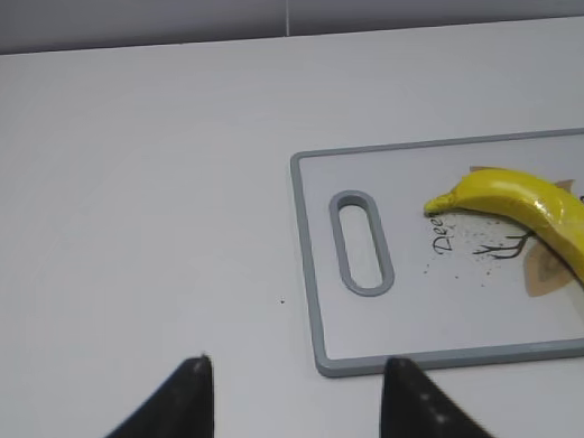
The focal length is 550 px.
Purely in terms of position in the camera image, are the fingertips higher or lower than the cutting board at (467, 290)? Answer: lower
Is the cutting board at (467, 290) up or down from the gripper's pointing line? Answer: down
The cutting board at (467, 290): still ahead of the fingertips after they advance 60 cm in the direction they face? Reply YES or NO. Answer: NO
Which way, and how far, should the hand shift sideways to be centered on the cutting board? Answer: 13 cm to the right
